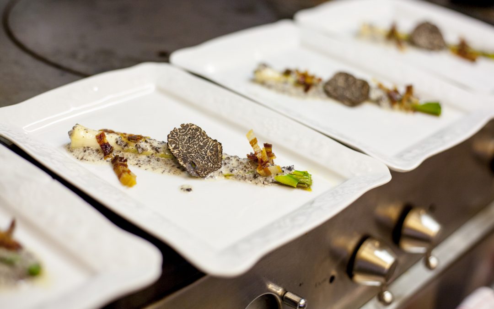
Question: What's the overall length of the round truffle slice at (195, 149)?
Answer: 4.0 cm

